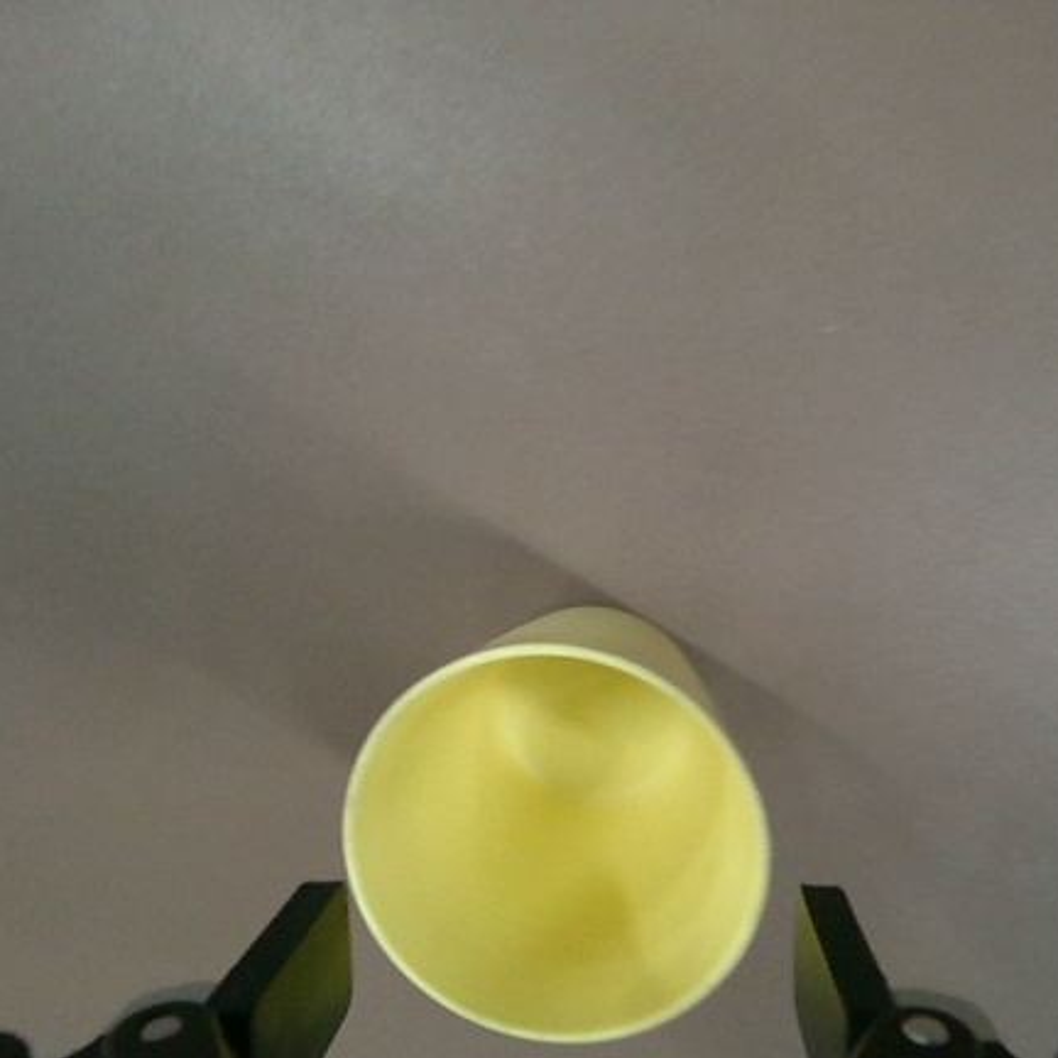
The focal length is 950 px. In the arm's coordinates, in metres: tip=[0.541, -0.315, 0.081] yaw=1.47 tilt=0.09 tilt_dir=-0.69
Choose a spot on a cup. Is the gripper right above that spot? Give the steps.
Cup: pixel (557, 848)
Spot straight below the gripper: (603, 802)
Offset right in the image ≈ -0.009 m
Offset up in the image ≈ -0.006 m
Image right, in the arm's axes = (cos(yaw), sin(yaw)) = (cos(1.47), sin(1.47)) = (0.101, 0.995)
Image up, in the arm's axes = (-sin(yaw), cos(yaw)) = (-0.995, 0.101)
Move = offset right × image right + offset up × image up = -0.009 × (0.101, 0.995) + (-0.006) × (-0.995, 0.101) = (0.005, -0.010) m
New position = tip + move = (0.541, -0.315) + (0.005, -0.010) = (0.546, -0.325) m
Length of the move = √(0.005² + (-0.010)²) = 0.011 m
Lined up (within 0.02 m)? 0.011 < 0.02, so yes
